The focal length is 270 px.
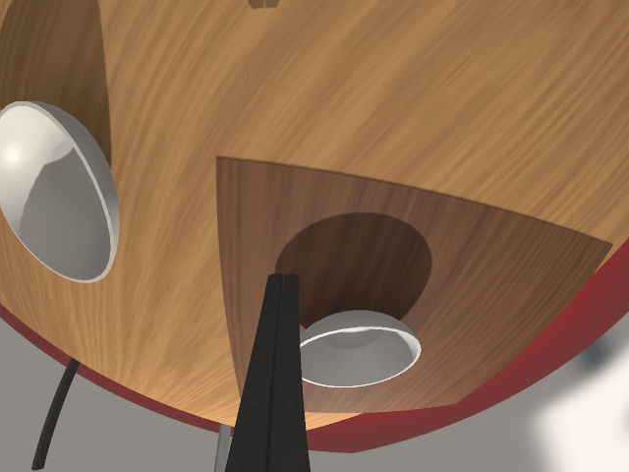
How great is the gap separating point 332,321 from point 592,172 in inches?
9.95

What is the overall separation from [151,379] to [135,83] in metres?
0.439

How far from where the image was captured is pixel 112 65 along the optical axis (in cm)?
10.6

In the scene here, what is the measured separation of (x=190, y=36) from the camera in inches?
4.10

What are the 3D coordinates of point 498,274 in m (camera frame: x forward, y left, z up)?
(0.205, -0.164, -0.035)

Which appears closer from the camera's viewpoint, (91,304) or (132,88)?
(132,88)

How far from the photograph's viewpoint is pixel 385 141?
0.141 m

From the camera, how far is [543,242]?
0.183 metres

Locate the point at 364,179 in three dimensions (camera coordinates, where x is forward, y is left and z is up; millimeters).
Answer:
(154, -29, 33)

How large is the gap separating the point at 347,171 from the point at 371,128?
0.093 ft

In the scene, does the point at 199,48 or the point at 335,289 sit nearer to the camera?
the point at 199,48

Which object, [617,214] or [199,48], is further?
[617,214]

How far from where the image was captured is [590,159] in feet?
0.437

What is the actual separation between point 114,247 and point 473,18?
23.6 centimetres

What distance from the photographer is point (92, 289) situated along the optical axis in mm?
223

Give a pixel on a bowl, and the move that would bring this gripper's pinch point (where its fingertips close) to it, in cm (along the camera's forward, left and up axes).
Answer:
[55, 190], offset (2.5, 19.4, 5.5)

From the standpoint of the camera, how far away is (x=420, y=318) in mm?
236

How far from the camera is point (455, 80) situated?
11.7 cm
